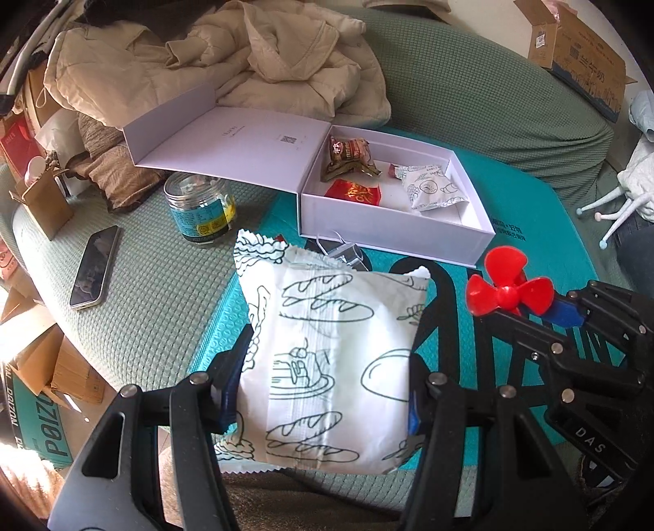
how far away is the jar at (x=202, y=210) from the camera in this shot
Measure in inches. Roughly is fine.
Approximately 10 in
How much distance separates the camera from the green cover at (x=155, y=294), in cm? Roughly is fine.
Approximately 24 cm
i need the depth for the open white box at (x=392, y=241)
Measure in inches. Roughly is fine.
Approximately 11 in
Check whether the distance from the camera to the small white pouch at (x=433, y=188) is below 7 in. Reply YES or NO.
NO
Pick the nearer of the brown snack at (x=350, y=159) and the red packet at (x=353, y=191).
The red packet
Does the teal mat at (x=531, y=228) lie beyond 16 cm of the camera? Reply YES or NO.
YES
